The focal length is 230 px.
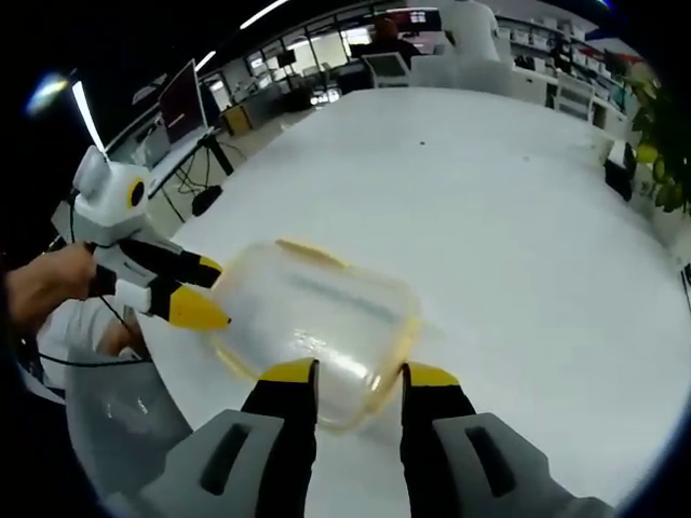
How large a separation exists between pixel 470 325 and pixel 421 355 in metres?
0.053

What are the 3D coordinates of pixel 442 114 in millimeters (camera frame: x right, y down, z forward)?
(229, -387, 476)

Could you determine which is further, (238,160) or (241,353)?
(238,160)

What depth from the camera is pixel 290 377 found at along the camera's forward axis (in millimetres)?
89

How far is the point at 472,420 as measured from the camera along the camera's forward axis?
51mm

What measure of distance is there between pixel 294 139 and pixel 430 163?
425mm

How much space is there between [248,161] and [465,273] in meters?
0.644

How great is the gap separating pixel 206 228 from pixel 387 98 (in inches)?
28.08

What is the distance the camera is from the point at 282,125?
3.296m

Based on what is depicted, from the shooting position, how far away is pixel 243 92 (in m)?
3.557

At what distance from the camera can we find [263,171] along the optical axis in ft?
1.612

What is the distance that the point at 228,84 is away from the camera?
10.898 feet

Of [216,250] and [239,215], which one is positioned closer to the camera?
[216,250]

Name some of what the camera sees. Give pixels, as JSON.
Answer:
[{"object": "container", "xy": [319, 324]}]

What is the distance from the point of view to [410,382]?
8.7 centimetres

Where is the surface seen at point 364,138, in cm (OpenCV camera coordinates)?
(2.2, -27.7, 45.7)

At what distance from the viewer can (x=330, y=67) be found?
3502mm
